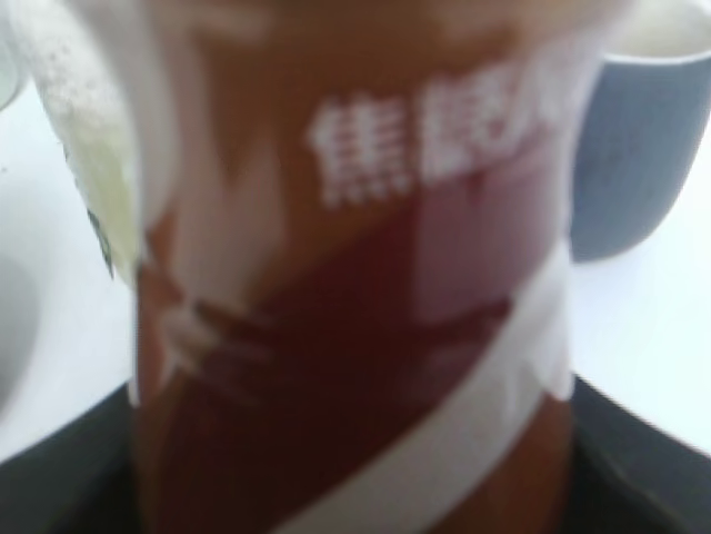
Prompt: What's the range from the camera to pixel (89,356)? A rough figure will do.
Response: 17 cm

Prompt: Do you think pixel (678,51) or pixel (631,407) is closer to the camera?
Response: Pixel (631,407)

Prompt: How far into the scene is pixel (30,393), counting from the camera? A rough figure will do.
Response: 17 cm

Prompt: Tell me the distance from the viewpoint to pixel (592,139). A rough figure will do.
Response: 17 cm

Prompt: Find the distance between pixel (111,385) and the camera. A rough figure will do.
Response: 17 cm

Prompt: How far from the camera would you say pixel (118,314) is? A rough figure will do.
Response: 19 cm

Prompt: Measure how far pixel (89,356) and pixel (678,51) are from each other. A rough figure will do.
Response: 23 cm

